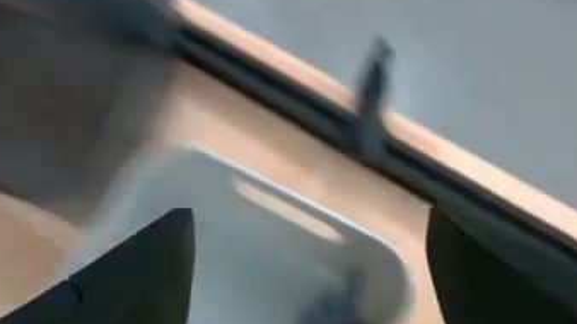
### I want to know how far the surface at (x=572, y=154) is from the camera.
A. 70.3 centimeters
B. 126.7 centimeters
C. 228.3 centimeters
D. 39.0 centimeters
B.

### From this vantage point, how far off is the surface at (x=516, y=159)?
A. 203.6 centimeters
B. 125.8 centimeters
B.

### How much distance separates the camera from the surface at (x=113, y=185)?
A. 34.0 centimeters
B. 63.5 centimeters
A.

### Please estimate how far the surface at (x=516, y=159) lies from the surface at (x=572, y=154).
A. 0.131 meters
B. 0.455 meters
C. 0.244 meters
A.

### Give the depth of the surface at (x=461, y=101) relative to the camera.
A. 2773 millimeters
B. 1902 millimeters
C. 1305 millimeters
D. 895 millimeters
C.

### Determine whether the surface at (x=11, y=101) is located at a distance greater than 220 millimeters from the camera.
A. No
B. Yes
B.

